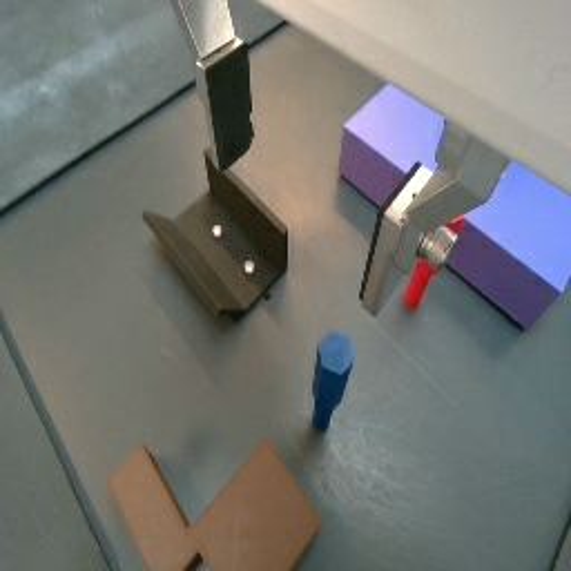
[INFO] camera-to-pixel <257, 407> distance: 299 mm.
[INFO] pixel <130, 150> distance from lens: 438 mm.
[INFO] line length pixel <114, 224> to pixel <353, 166>: 272 mm.
[INFO] more remote of pixel <237, 250> and pixel <277, 391>: Pixel <237, 250>.
[INFO] camera depth of pixel <353, 166>: 392 mm.
[INFO] true distance pixel <237, 250> to pixel <130, 150>: 192 mm.
[INFO] depth at pixel <114, 224>: 387 mm.
[INFO] range to pixel <279, 170>: 422 mm.
